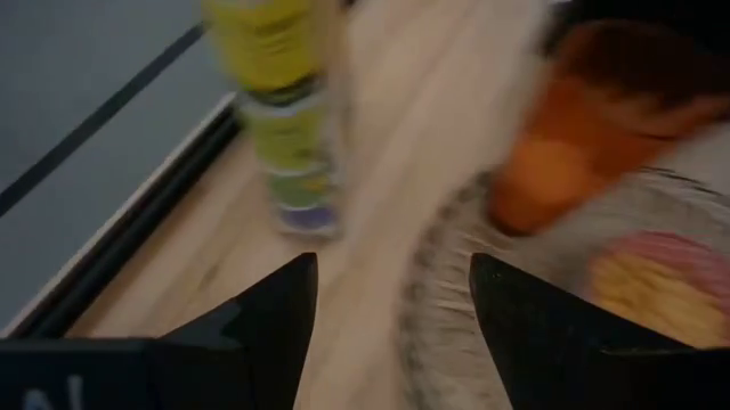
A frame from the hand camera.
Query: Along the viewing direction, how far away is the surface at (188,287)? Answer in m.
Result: 0.282
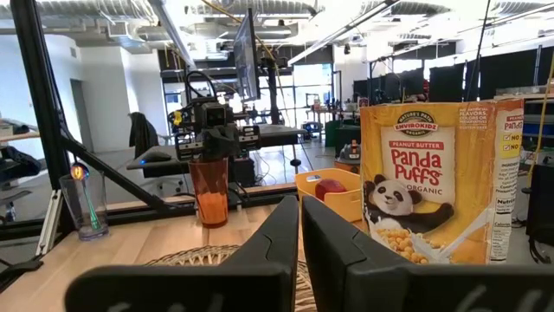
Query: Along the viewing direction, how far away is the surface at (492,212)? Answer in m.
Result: 0.317
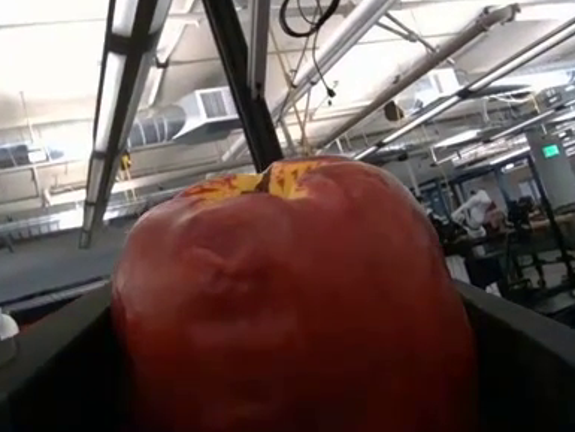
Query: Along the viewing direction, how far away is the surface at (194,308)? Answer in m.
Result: 0.074
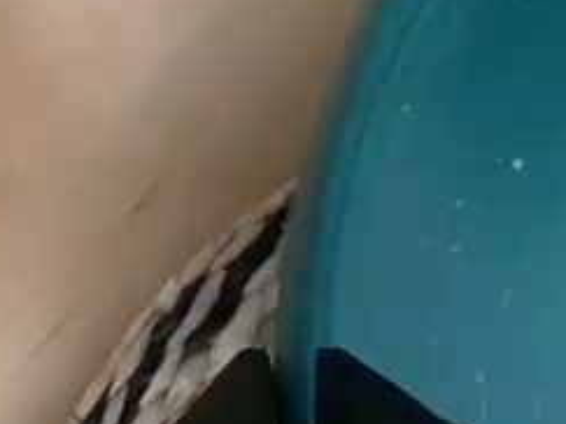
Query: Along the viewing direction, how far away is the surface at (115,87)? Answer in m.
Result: 0.121
